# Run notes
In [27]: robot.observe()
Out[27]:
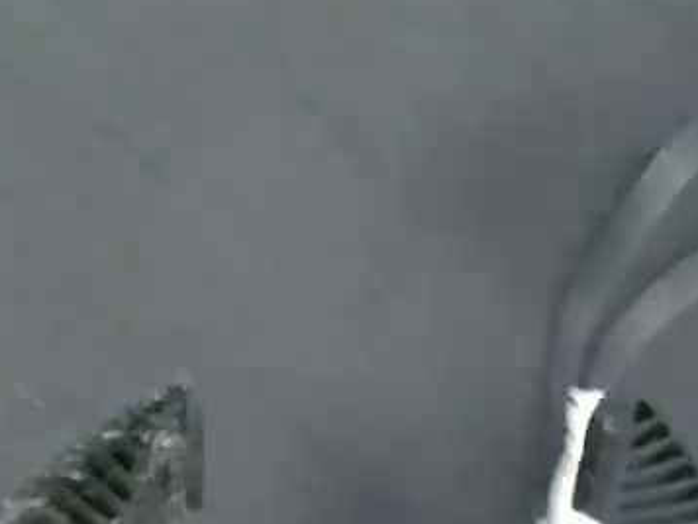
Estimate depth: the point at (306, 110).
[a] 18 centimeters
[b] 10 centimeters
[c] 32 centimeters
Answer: a
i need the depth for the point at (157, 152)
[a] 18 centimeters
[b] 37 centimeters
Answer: a
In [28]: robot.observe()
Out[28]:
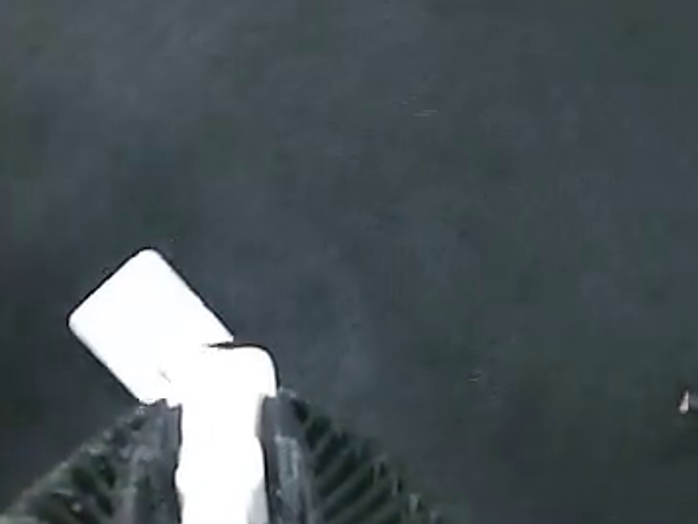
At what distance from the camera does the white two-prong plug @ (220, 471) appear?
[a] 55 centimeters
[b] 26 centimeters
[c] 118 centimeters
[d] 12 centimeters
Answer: d
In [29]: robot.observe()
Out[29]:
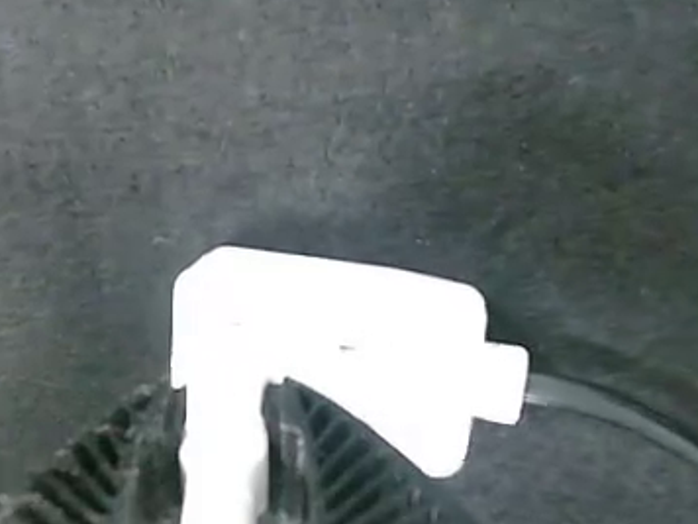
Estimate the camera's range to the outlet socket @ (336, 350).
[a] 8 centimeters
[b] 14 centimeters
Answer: b
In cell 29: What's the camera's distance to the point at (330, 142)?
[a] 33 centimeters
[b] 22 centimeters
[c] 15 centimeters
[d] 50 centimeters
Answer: c
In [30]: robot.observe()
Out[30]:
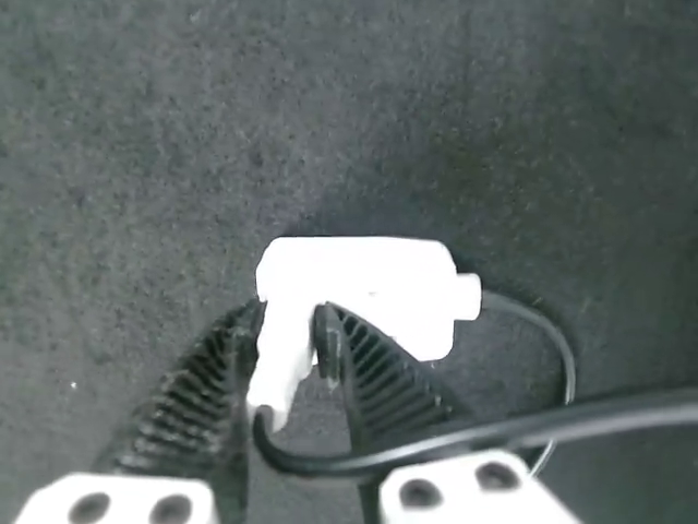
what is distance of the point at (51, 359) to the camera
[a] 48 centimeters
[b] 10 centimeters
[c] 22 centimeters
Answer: c
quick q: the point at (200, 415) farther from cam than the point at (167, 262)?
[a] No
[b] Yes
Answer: a
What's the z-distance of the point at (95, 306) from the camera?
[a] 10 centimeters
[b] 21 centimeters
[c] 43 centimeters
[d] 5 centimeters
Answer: b
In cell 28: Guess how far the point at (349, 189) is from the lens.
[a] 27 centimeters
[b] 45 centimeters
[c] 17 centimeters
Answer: a
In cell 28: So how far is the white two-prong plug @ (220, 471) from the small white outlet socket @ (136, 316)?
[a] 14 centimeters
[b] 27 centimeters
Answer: a
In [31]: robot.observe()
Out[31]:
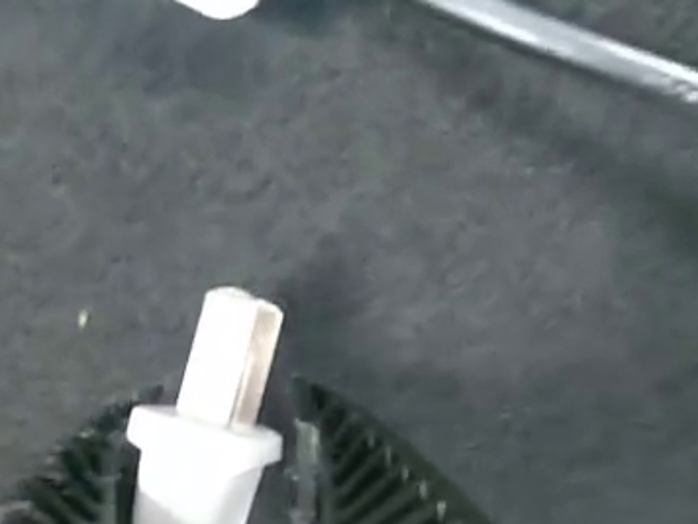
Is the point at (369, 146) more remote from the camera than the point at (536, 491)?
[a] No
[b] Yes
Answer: a
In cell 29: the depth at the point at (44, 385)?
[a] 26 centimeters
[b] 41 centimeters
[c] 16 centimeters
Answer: c
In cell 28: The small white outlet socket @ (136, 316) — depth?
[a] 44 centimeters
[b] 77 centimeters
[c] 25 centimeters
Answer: c
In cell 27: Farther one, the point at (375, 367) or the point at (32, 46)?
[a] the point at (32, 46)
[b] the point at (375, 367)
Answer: b
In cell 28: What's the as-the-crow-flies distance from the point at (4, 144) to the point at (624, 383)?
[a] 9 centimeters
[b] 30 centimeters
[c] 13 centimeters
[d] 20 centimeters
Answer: d
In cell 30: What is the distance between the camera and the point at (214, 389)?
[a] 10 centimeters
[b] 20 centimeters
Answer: a
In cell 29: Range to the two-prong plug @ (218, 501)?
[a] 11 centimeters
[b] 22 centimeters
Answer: a
